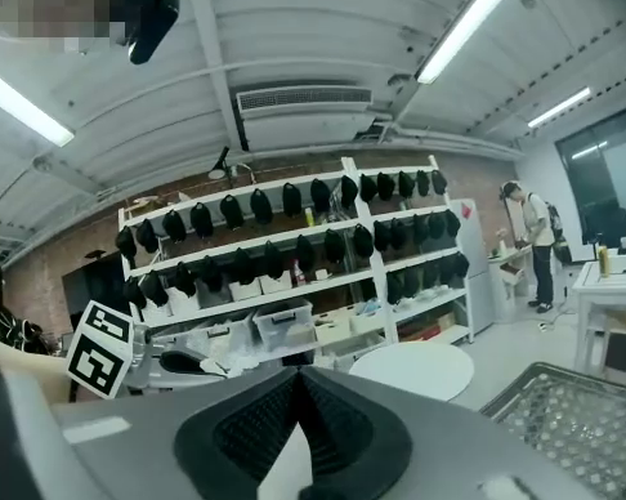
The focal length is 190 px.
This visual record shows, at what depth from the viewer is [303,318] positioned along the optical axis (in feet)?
4.233

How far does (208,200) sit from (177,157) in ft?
4.565

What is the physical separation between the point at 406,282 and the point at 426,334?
70.1 cm

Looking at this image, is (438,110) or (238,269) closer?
(238,269)

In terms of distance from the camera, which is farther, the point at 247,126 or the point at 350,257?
the point at 350,257

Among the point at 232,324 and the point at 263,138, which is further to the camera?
the point at 263,138

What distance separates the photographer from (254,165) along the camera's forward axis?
2.143 meters

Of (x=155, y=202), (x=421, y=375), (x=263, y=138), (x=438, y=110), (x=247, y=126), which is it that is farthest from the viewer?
(x=438, y=110)

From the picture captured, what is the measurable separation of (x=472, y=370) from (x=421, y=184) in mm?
1603

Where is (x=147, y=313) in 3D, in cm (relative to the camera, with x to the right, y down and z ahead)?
(-126.4, 45.9, 114.6)

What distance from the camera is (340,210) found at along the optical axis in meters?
2.069

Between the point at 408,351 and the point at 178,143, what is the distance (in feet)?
9.247

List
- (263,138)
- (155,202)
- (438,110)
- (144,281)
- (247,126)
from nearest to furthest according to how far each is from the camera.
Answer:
(144,281)
(155,202)
(247,126)
(263,138)
(438,110)

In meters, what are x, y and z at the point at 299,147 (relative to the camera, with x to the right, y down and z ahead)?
(-0.145, -1.174, 2.119)

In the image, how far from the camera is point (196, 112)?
1.549 meters

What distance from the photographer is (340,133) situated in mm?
2039

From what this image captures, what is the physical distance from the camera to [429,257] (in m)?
1.611

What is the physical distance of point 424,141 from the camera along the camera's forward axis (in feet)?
7.555

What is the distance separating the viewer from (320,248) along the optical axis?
6.770ft

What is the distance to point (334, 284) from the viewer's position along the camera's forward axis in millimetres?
1426

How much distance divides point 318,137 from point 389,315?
1.948 metres

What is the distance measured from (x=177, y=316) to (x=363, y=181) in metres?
1.795

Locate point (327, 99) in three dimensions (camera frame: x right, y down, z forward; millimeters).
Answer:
(146, -1371, 1571)
